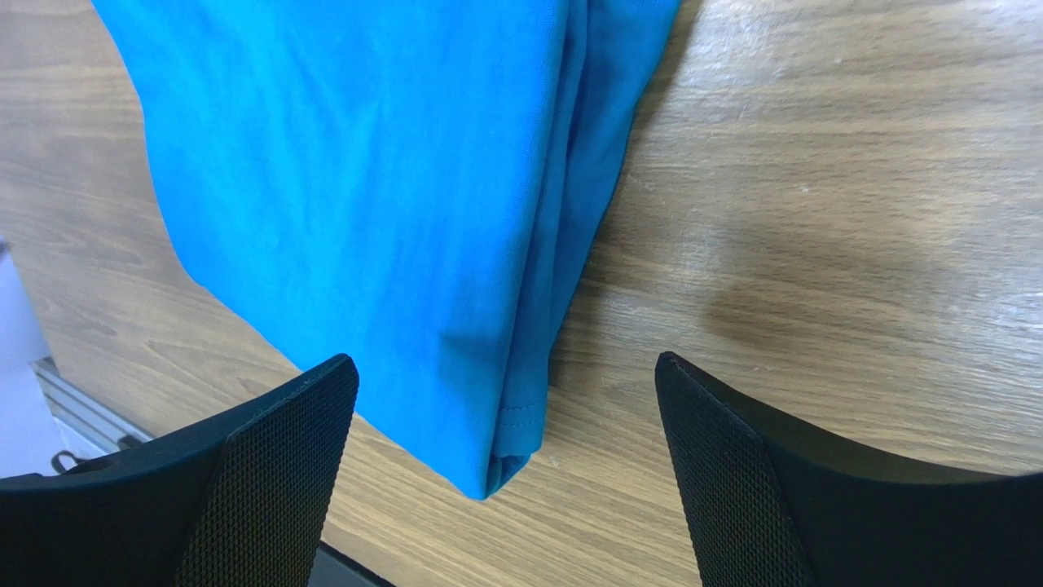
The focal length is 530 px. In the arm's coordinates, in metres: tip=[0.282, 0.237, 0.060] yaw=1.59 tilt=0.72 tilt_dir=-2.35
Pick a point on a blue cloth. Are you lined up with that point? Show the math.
Blue cloth: at (385, 135)
Spot straight below the gripper: (538, 344)
Offset right in the image: about -0.055 m
Offset up in the image: about 0.060 m
Image right, in the arm's axes = (cos(yaw), sin(yaw)) = (cos(1.59), sin(1.59)) = (-0.019, 1.000)
Image up, in the arm's axes = (-sin(yaw), cos(yaw)) = (-1.000, -0.019)
Move = offset right * image right + offset up * image up = -0.055 * (-0.019, 1.000) + 0.060 * (-1.000, -0.019) = (-0.059, -0.056) m
New position = tip + move = (0.282, 0.237) + (-0.059, -0.056) = (0.223, 0.181) m
Distance to move = sqrt((-0.059)^2 + (-0.056)^2) = 0.081 m
Lined up (within 0.02 m)? 0.081 >= 0.02, so no
